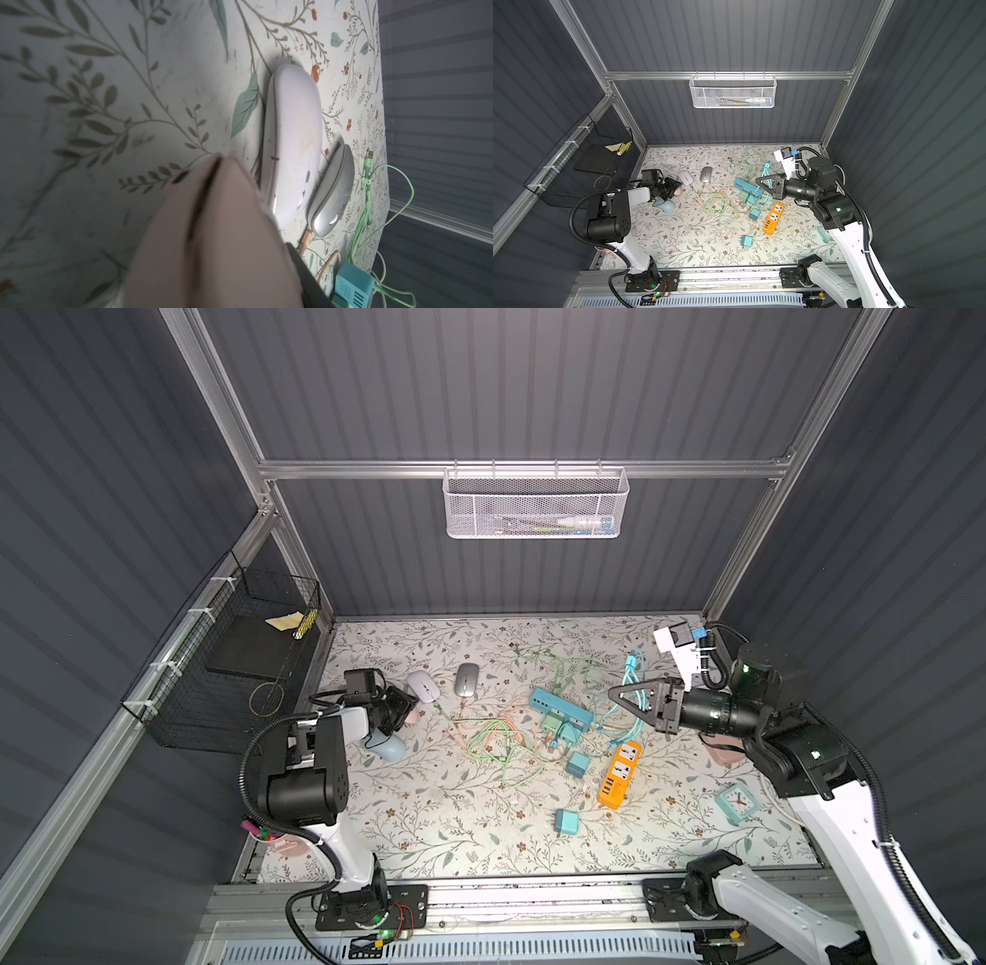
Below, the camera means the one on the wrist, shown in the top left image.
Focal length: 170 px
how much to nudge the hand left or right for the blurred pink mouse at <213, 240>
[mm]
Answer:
12 millimetres to the left, roughly.
